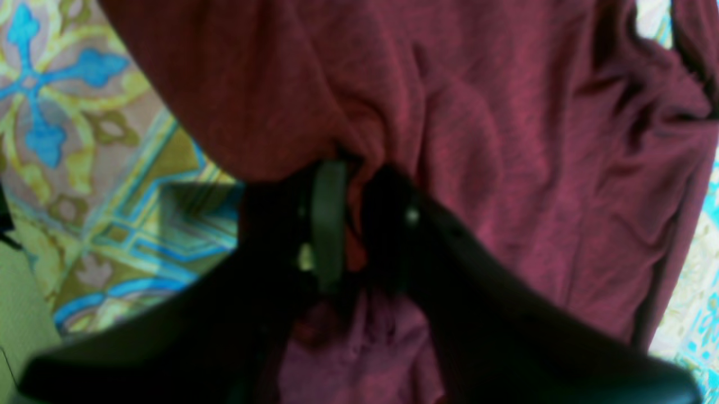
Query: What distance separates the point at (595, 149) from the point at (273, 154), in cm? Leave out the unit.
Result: 15.3
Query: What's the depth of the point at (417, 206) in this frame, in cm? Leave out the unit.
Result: 9.0
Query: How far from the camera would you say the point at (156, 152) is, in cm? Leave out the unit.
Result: 11.6
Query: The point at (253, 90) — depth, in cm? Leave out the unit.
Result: 10.7
